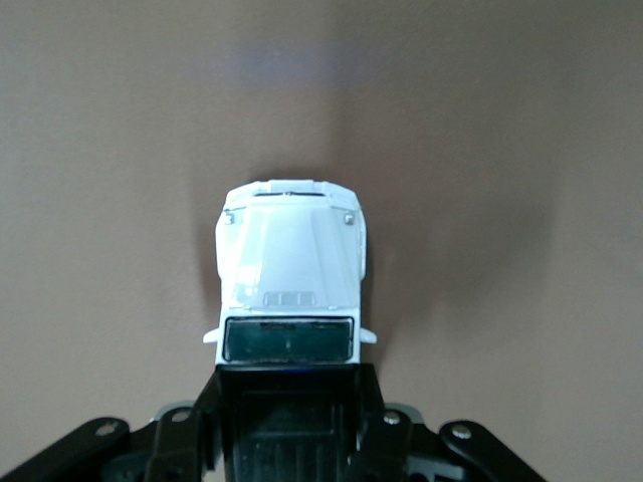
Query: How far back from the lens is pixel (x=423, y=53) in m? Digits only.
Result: 0.142
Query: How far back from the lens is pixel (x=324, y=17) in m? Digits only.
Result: 0.140
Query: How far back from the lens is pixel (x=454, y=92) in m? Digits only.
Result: 0.145
